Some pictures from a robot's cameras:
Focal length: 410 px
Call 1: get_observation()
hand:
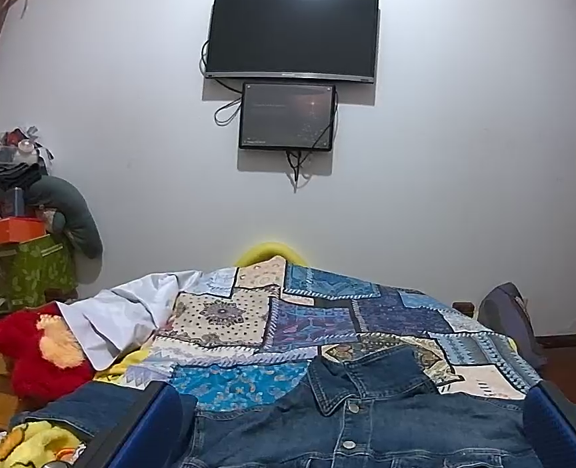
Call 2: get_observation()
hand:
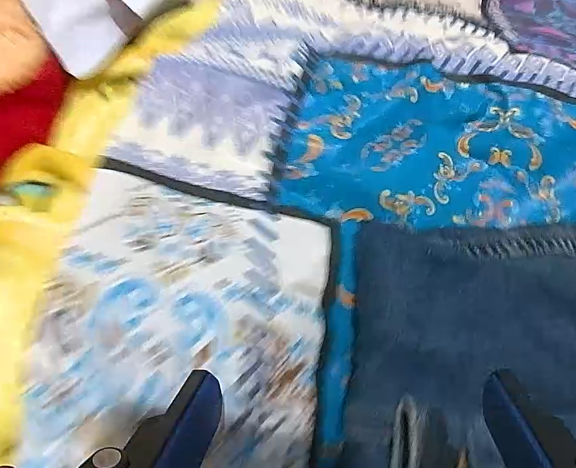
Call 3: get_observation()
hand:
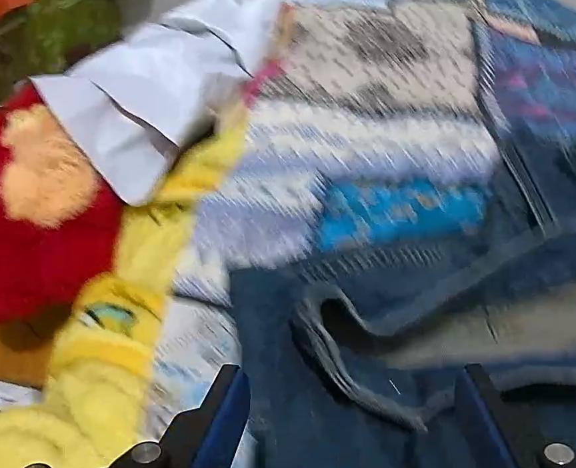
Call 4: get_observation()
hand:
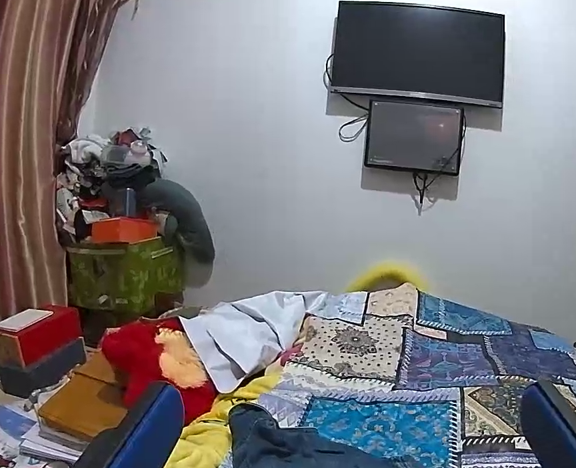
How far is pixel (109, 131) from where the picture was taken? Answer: 2.10 metres
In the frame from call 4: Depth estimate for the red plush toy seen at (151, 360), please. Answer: 0.72 metres
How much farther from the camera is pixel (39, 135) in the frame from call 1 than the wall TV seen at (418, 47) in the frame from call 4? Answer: 0.25 metres
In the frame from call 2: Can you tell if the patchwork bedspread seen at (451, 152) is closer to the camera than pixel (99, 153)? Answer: no
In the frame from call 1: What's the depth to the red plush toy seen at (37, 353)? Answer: 0.66 metres
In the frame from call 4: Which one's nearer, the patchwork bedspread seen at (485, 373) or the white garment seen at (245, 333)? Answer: the patchwork bedspread
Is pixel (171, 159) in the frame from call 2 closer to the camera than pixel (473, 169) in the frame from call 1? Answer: yes
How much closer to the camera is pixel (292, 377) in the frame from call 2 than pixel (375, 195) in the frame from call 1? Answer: 1.65 metres
